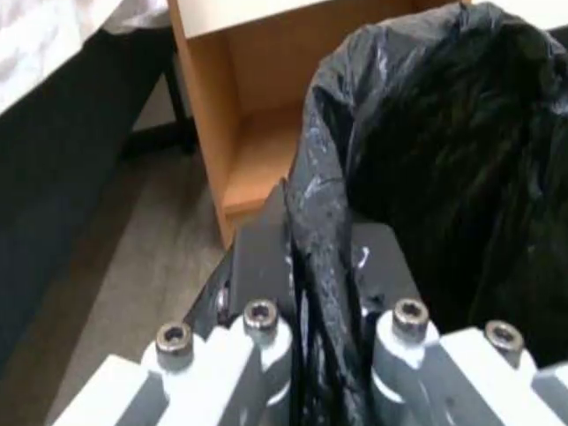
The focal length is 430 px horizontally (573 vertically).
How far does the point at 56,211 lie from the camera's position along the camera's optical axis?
439 millimetres

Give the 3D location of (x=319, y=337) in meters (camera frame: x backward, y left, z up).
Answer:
(-0.104, -0.008, -0.022)

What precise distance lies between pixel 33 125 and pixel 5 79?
111 mm

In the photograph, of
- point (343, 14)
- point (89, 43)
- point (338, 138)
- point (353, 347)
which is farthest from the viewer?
point (343, 14)

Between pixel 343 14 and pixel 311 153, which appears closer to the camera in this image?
pixel 311 153

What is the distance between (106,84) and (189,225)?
0.30m

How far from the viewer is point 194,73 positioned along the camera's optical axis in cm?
62.9

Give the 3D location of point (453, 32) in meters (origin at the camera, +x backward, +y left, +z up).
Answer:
(-0.172, -0.067, 0.054)

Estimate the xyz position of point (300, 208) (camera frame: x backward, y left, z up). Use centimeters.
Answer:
(-12.3, -0.4, 0.1)

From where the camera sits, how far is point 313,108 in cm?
15.0

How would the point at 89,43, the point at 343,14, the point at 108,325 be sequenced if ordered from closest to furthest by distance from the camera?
the point at 89,43 < the point at 108,325 < the point at 343,14

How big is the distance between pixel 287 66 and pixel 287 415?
89.4cm

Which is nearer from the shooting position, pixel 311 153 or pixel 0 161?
pixel 311 153

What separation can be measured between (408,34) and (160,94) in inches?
37.83

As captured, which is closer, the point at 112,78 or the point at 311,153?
the point at 311,153

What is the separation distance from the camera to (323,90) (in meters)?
0.15

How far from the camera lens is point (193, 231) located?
0.81 m

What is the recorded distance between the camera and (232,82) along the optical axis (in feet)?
2.95

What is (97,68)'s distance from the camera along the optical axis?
555mm

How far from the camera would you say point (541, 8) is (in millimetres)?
955

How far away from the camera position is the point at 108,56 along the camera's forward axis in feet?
1.94

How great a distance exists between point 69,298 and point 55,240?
0.35 m

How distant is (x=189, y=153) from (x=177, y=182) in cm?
10.9
